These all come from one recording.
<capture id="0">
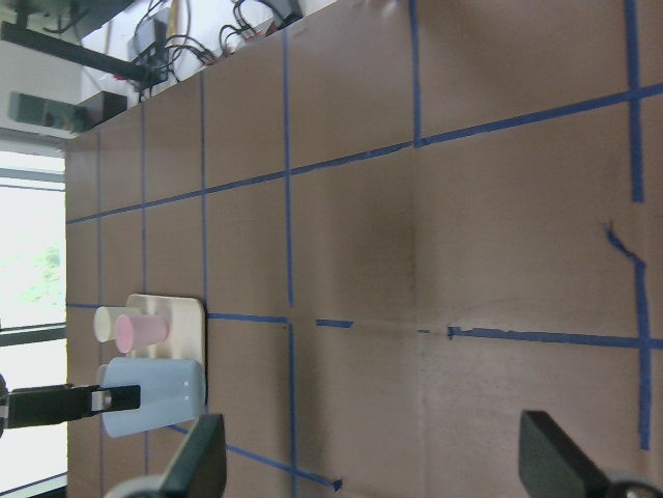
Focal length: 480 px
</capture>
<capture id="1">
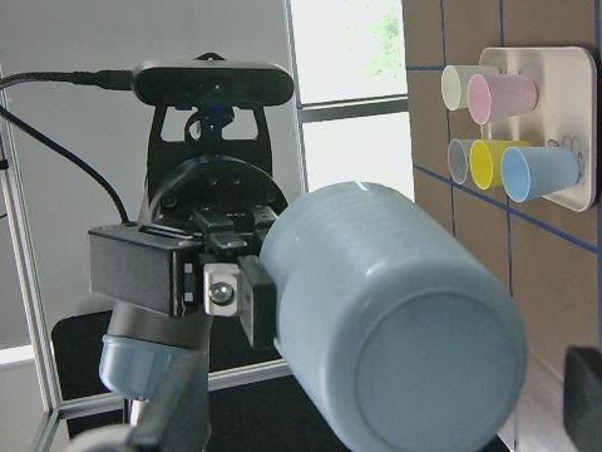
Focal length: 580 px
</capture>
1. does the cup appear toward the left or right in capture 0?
left
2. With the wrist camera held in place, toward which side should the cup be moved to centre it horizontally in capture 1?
left
